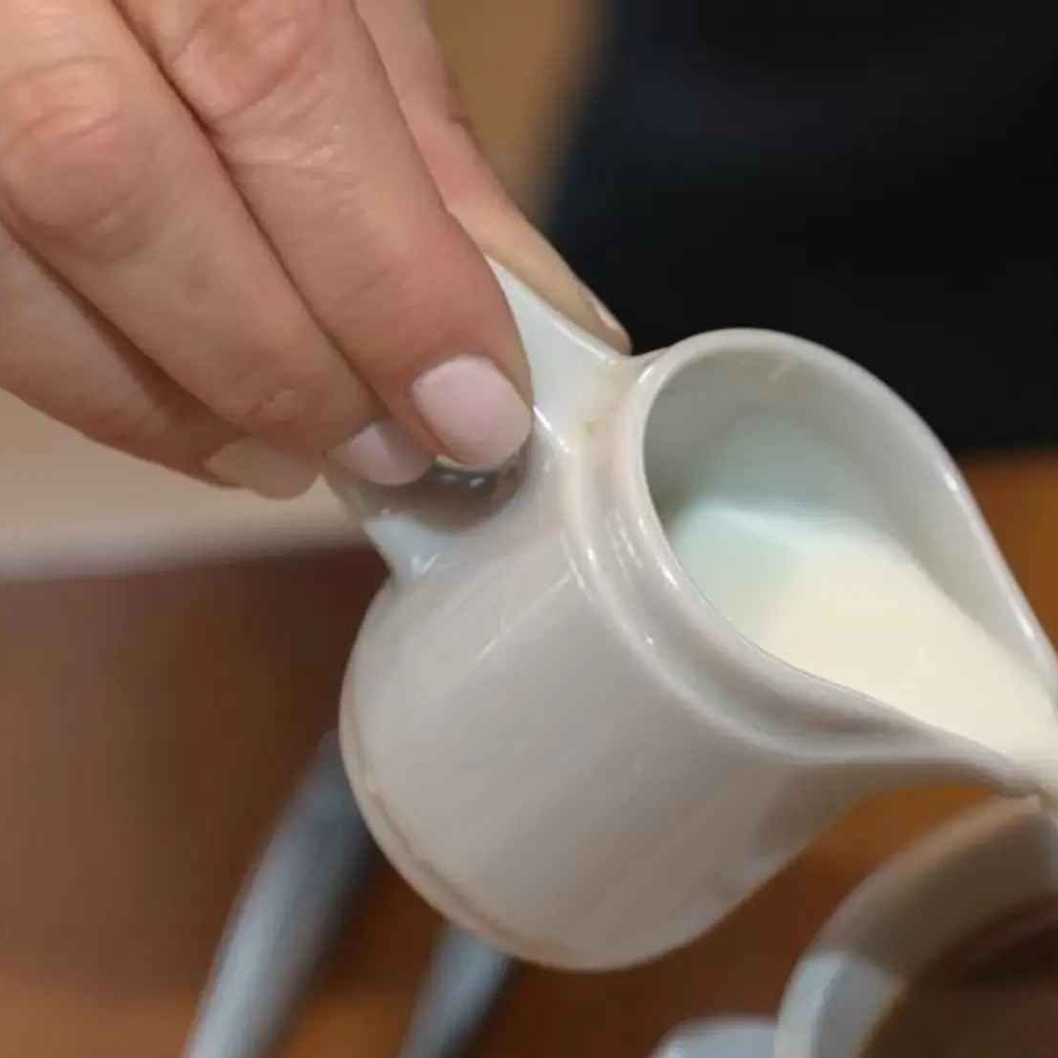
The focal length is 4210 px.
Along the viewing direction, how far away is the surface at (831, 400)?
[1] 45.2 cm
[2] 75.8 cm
1

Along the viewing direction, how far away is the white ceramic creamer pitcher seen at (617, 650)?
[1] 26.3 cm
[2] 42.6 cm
2

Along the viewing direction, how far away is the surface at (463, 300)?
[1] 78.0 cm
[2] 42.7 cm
2

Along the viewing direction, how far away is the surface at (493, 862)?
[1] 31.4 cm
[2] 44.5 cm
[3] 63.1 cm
2

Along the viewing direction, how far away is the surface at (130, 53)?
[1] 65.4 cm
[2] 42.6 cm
2

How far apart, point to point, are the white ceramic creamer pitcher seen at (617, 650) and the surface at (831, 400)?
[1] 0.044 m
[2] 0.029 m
1

